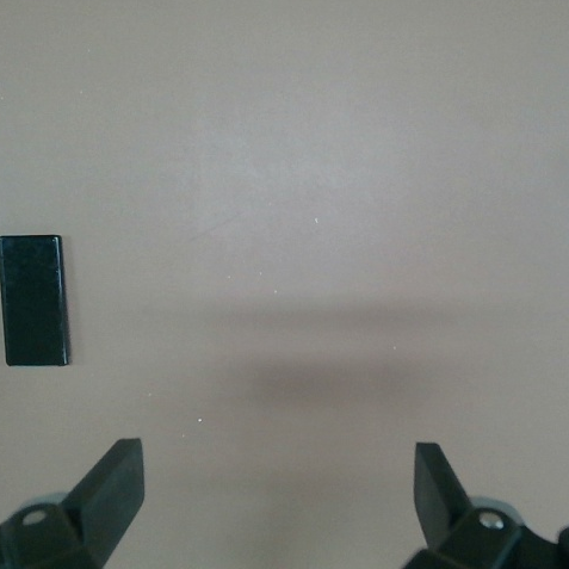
Input: Is the phone skinnier than 20 centimeters? True or false?
Output: True.
Input: Keeping the camera still, which direction would the phone have to move to be centred left-to-right in the image? Answer left or right.
Output: Right.
